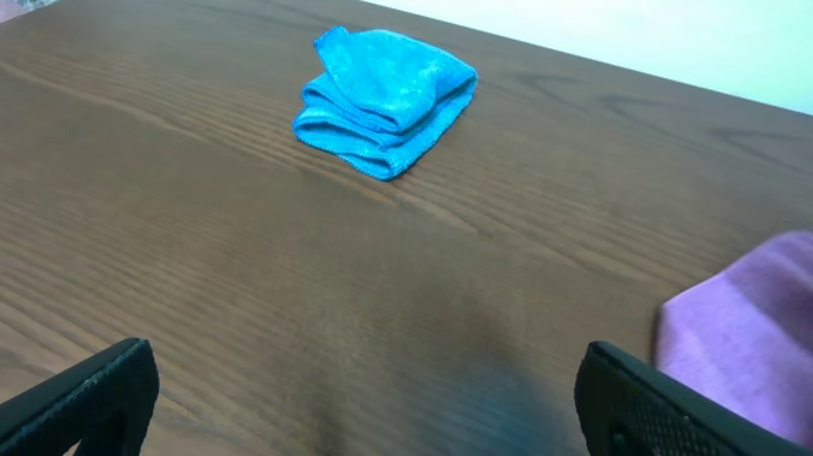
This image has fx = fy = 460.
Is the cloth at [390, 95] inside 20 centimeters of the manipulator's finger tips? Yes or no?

no

